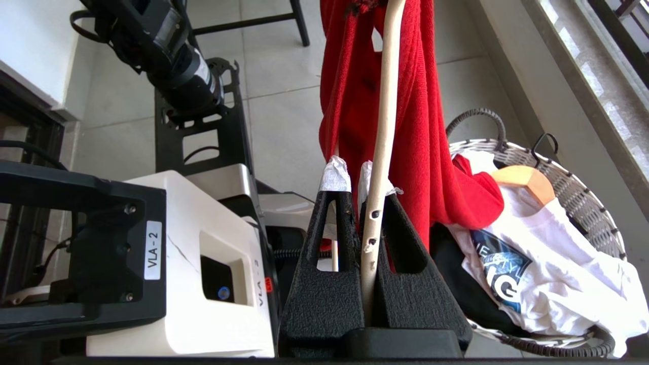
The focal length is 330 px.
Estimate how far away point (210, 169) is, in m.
0.515
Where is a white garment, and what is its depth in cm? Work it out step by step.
Position in the image: (564, 288)
Endpoints: (512, 320), (584, 237)
Size in the image = sqrt((584 - 512)**2 + (320 - 237)**2) = 110 px
Physical size ~ 18.3 cm
Depth = focal length * physical size / size in the image = 330 * 18.3 / 110 = 54.9 cm
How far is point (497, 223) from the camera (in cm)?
56.6
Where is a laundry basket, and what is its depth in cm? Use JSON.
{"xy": [548, 346], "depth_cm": 44.0}
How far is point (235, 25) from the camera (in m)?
1.126
